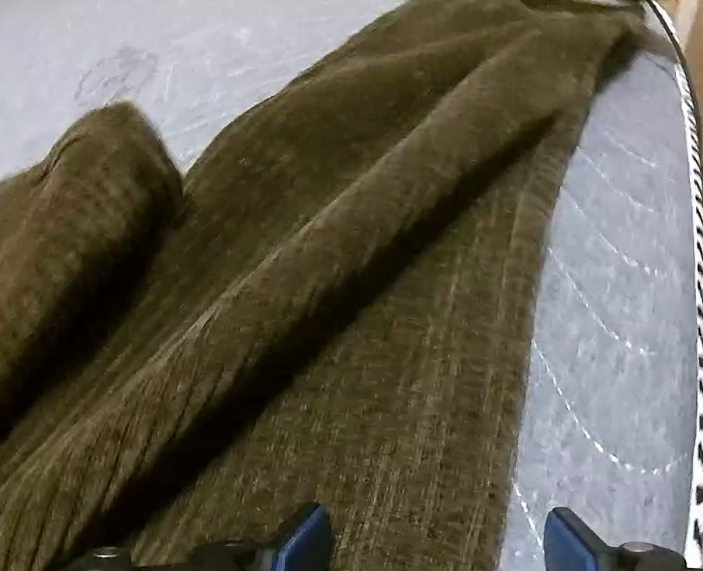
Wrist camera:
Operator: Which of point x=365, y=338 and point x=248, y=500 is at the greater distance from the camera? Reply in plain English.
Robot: My answer is point x=365, y=338.
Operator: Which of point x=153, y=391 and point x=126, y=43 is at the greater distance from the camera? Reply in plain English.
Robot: My answer is point x=126, y=43.
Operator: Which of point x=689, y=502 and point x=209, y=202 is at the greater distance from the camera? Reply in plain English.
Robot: My answer is point x=209, y=202.
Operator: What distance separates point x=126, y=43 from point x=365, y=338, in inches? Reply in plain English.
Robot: ~17.1 inches
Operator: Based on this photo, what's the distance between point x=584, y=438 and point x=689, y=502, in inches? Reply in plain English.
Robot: Estimated: 1.6 inches.
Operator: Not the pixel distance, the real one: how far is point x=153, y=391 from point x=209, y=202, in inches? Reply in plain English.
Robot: Roughly 4.0 inches.
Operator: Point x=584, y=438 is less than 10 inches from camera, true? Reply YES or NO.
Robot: YES
